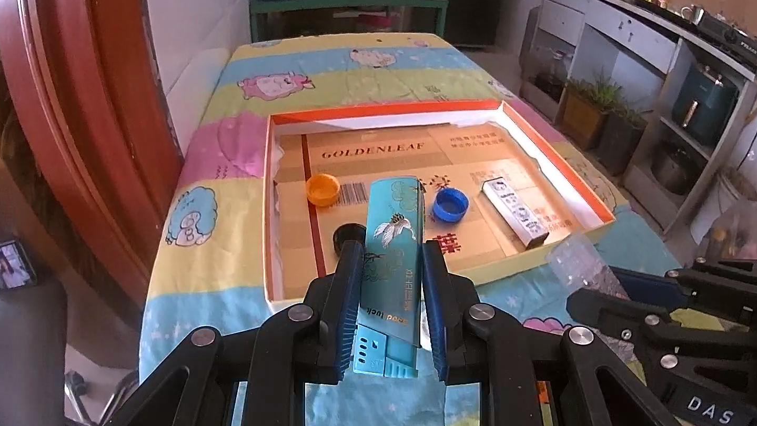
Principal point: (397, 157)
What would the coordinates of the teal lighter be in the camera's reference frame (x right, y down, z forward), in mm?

-2, 61, 100

